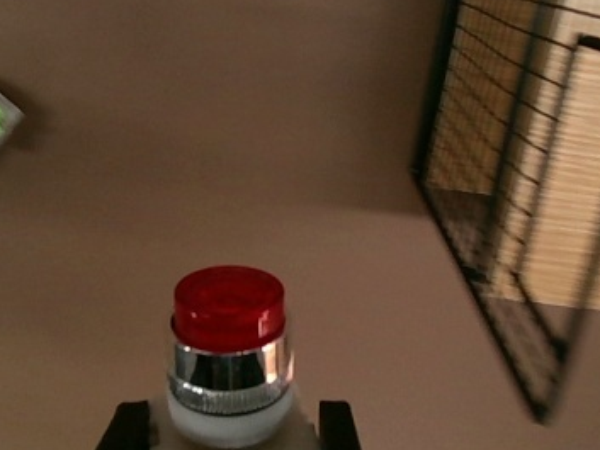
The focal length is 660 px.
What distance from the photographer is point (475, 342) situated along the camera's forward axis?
1.648ft

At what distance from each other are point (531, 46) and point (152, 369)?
37.3cm

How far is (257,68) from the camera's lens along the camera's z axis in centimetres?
41.6

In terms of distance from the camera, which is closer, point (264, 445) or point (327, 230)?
point (264, 445)

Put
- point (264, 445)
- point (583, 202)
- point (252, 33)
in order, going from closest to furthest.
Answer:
point (264, 445)
point (583, 202)
point (252, 33)

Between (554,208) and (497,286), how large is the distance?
0.044 m

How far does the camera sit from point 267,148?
0.438 m

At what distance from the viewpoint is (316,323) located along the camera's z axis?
495 millimetres

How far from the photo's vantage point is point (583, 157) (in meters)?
0.274

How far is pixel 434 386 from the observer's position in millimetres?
519

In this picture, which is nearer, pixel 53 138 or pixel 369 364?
pixel 53 138

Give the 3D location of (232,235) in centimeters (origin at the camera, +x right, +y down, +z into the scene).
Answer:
(-4.8, 0.7, 46.5)

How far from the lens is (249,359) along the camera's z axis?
0.440ft

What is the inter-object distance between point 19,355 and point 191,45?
279 mm

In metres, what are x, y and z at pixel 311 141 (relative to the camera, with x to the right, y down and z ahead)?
(0.008, -0.056, 0.437)

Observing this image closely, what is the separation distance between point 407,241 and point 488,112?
0.124 metres

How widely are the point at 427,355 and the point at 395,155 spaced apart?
0.163 metres

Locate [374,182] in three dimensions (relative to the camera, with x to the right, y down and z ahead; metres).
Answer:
(0.050, -0.029, 0.449)

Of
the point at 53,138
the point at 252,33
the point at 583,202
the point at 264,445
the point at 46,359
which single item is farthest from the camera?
the point at 46,359

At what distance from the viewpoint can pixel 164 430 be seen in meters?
0.148

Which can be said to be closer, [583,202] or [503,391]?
[583,202]

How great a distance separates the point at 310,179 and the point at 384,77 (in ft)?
0.276

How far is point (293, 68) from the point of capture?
417mm
